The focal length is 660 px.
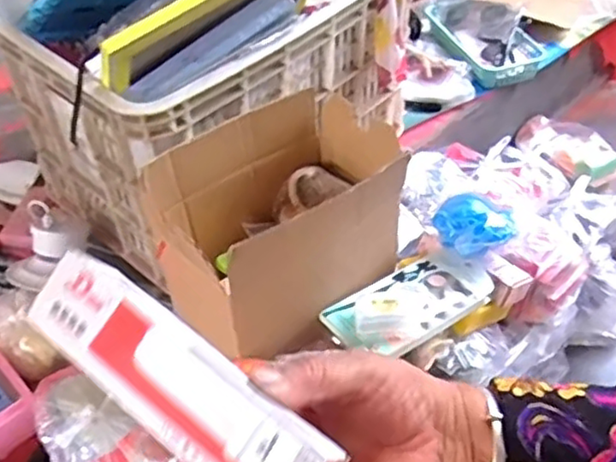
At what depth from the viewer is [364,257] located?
2.380ft

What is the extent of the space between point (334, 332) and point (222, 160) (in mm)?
220

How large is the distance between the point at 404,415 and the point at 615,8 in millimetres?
1371

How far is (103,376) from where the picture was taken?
27.3cm

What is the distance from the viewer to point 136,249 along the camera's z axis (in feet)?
2.93

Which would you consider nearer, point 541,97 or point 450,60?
point 450,60

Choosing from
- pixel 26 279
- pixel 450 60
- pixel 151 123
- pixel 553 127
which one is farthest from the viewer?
pixel 553 127

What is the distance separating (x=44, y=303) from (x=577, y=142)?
46.14 inches

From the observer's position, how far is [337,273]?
70.5 cm

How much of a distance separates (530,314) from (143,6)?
0.60m

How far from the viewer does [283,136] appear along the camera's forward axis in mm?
743

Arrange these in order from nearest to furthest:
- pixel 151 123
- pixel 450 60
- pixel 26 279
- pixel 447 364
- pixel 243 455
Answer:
pixel 243 455, pixel 151 123, pixel 447 364, pixel 26 279, pixel 450 60

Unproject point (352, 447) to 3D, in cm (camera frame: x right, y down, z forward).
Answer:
(2.1, 10.4, 31.6)

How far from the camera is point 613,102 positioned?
4.884 feet

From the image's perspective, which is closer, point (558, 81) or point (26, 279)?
point (26, 279)

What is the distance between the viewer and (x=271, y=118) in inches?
28.41

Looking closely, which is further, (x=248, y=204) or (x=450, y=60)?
(x=450, y=60)

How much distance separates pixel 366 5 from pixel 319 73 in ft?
0.34

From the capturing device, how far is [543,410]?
0.32 metres

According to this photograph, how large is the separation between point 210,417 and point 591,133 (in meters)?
1.18

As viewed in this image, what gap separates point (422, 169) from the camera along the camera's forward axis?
97.4cm

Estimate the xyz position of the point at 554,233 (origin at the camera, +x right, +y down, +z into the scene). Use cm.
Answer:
(31.7, 0.3, 84.9)

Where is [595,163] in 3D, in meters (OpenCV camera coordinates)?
(0.530, -0.124, 1.215)
